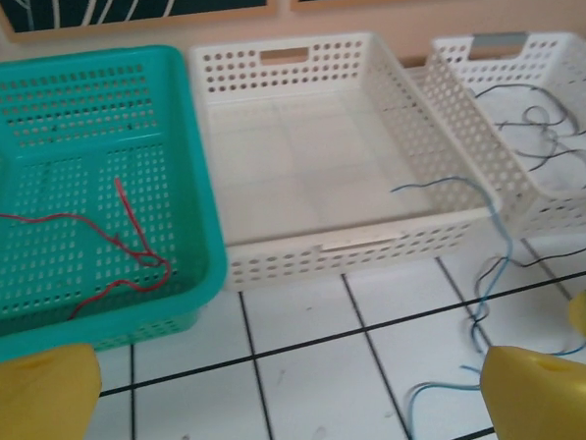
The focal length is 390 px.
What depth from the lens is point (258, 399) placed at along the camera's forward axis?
0.30 meters

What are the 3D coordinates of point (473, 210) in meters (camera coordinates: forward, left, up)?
(0.328, -0.151, 0.008)

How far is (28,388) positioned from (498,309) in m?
0.38

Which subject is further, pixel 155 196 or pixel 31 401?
pixel 155 196

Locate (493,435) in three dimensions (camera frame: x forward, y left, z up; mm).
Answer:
(290, -150, -162)

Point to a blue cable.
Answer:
(509, 247)

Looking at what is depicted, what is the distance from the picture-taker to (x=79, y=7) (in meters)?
0.45

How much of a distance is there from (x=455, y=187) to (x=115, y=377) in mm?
355

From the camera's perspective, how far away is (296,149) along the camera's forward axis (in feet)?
1.61

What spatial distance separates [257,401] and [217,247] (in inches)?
5.15

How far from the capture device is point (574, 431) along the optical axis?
0.221ft

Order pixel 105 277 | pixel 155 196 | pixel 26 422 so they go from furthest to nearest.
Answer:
pixel 155 196 → pixel 105 277 → pixel 26 422

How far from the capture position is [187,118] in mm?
359

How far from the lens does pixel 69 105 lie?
0.45 metres

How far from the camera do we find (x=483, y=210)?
0.33 m

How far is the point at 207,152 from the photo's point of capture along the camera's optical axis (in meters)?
0.48

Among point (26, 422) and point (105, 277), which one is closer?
point (26, 422)

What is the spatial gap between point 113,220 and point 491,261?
1.296 feet
